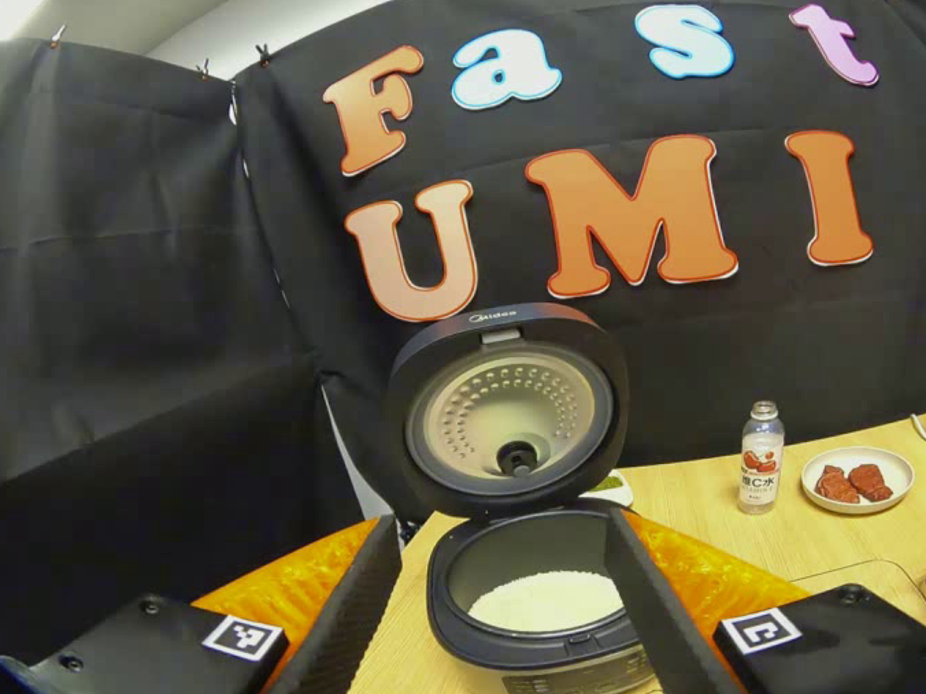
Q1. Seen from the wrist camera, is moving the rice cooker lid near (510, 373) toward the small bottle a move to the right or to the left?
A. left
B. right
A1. B. right

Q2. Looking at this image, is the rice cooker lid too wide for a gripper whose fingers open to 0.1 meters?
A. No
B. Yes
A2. B. Yes

